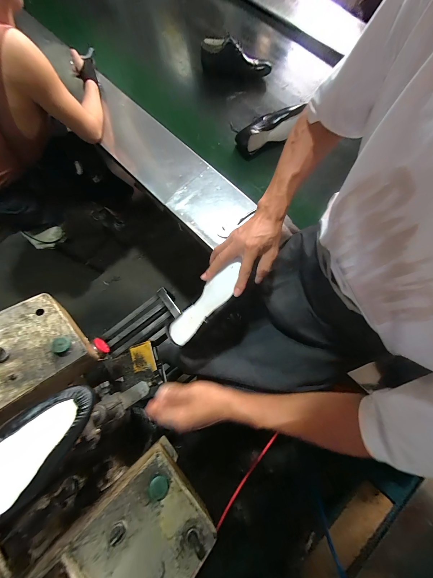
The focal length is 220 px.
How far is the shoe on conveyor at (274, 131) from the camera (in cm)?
80.3
